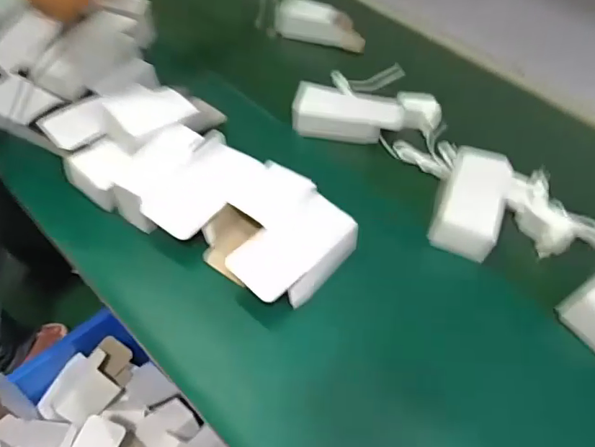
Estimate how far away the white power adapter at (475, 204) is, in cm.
61.1
